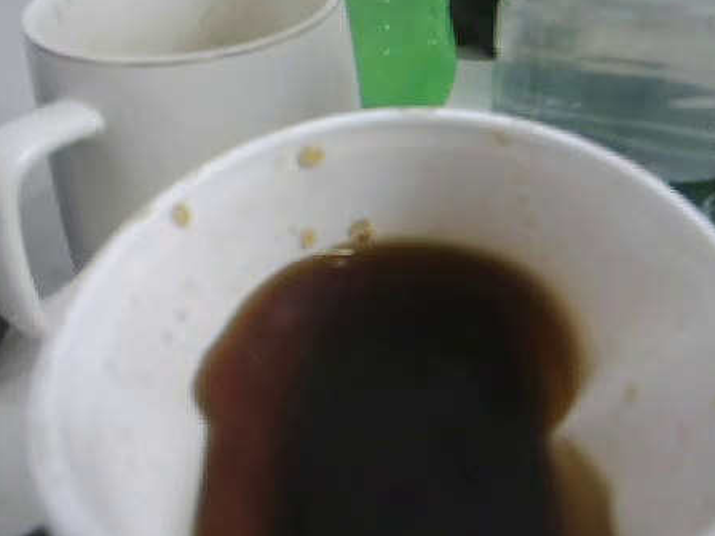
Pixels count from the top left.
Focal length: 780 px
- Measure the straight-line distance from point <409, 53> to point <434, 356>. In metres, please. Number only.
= 0.196
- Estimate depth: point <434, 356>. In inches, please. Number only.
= 4.4
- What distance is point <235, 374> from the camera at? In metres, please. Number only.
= 0.103
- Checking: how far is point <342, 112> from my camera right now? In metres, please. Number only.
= 0.204
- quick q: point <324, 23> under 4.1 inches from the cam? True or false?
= False
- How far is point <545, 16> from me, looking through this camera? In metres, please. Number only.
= 0.141
